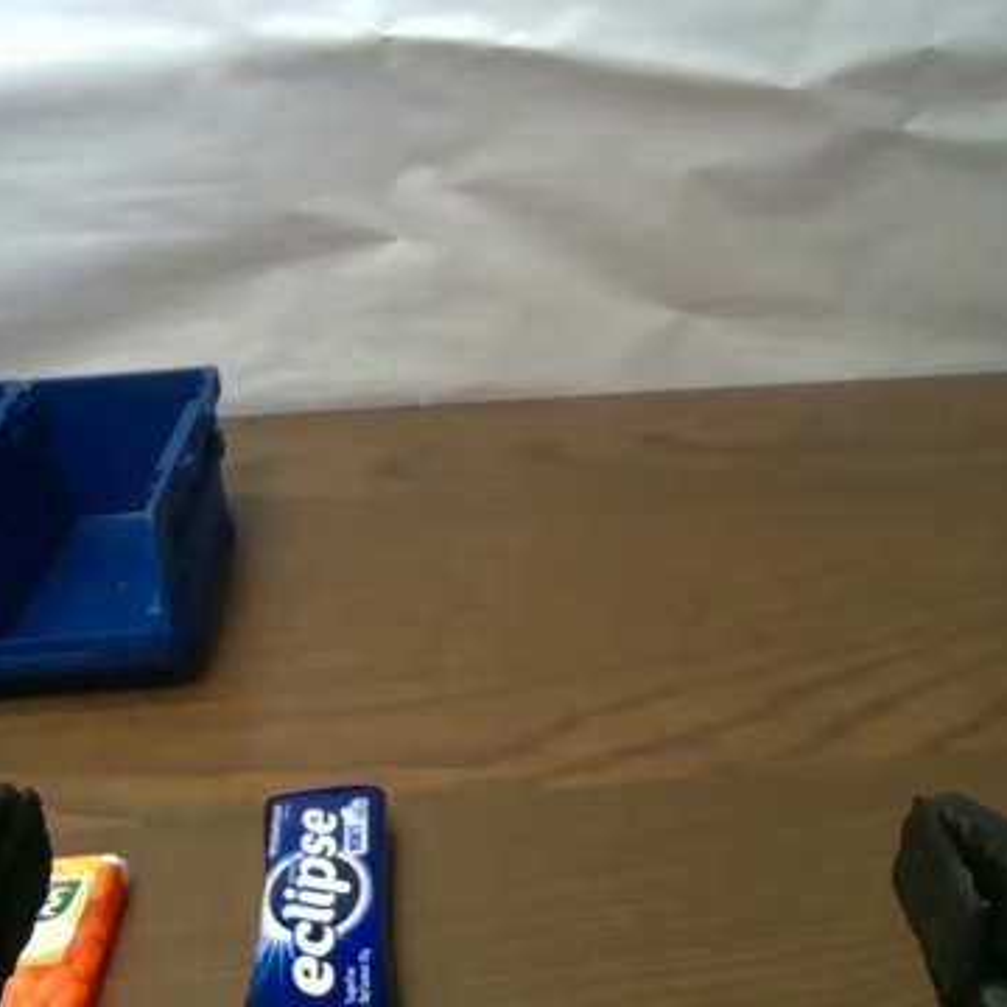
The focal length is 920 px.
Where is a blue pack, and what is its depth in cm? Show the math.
Position in the image: (323, 927)
Edge pixels: (264, 896), (387, 896)
Span in the image = 387 − 264 = 123 px
Physical span ≈ 3.5 cm
Depth = focal length × physical span / span in the image = 920 × 3.5 / 123 = 26.2 cm
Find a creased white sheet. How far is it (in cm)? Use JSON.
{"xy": [379, 200], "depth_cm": 54.8}
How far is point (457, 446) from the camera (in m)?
0.567
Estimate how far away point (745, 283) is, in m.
0.597
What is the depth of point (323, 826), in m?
0.281
